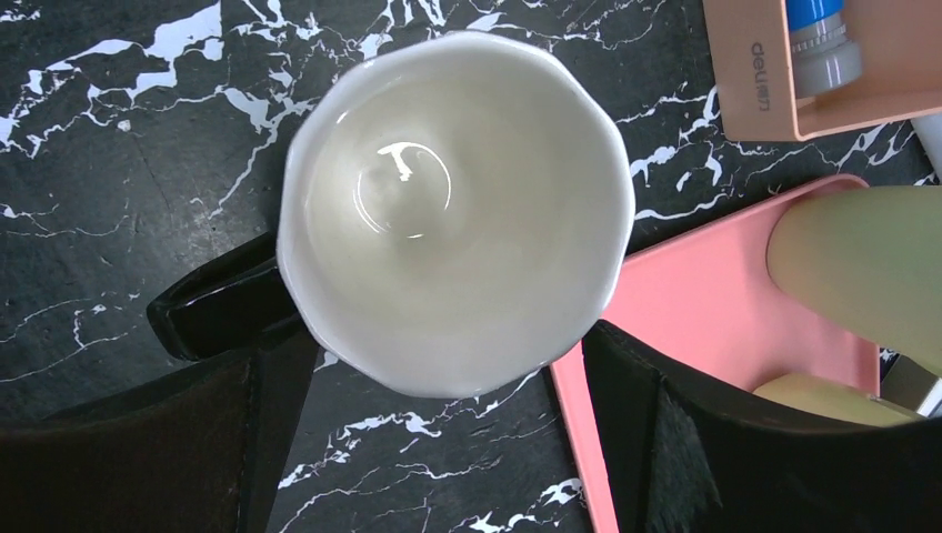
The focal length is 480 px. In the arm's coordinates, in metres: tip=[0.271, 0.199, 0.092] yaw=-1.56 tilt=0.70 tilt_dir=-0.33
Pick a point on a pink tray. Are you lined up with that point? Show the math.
Pink tray: pixel (701, 304)
Spot straight below the gripper: (446, 328)
Offset right in the picture ≈ 0.169 m
Offset up in the picture ≈ -0.029 m, after correcting for the viewing angle (in raw pixels, the point is above the landing spot)
Picture right, in the arm's axes = (cos(yaw), sin(yaw)) = (cos(-1.56), sin(-1.56)) = (0.011, -1.000)
Picture up, in the arm's axes = (-sin(yaw), cos(yaw)) = (1.000, 0.011)
Move = offset right · picture right + offset up · picture up = 0.169 · (0.011, -1.000) + (-0.029) · (1.000, 0.011) = (-0.027, -0.169) m
Goal = tip + move = (0.271, 0.199) + (-0.027, -0.169) = (0.244, 0.030) m
Length of the move = √((-0.027)² + (-0.169)²) = 0.171 m
Lined up (within 0.02 m)? 0.171 ≥ 0.02, so no
